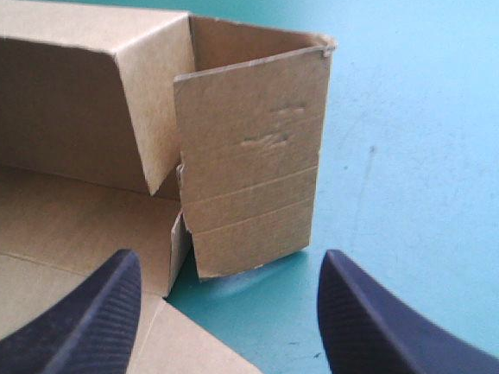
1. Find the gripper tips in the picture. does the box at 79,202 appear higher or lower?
higher
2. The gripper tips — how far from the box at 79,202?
0.329 metres
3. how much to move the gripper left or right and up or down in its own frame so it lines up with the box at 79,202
left by 0.142 metres, down by 0.107 metres
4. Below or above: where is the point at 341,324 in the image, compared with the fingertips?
below
